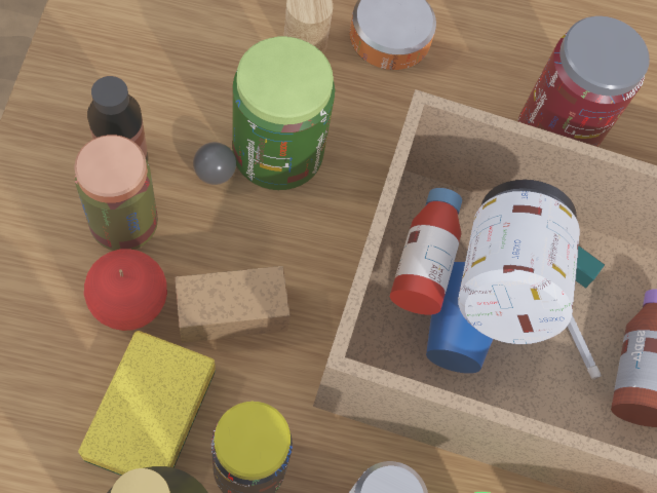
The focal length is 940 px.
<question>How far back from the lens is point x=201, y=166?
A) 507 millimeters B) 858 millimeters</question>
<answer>B</answer>
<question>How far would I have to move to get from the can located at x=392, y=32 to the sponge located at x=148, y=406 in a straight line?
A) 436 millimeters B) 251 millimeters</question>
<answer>A</answer>
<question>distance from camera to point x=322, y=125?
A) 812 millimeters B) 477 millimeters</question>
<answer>A</answer>
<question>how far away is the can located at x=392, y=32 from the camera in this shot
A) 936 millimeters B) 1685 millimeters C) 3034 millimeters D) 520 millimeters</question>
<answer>A</answer>
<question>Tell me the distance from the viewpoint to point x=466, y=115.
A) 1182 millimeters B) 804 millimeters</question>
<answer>B</answer>
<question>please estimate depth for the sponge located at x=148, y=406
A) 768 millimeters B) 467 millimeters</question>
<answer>A</answer>
